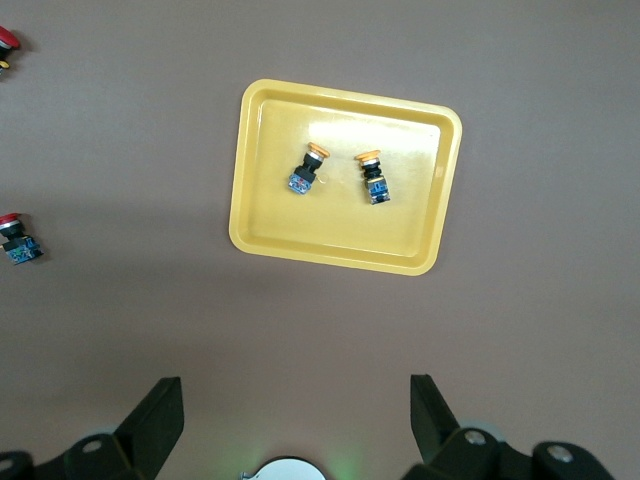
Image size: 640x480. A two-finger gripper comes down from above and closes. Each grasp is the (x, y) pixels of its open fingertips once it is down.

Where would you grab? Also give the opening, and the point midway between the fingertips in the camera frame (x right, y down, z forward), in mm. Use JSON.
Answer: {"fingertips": [[358, 182], [387, 173]], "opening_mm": 48, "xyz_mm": [80, -100, 611]}

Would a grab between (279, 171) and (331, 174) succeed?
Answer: Yes

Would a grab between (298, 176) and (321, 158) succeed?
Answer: No

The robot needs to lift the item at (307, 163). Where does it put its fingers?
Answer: [[293, 160], [322, 177]]

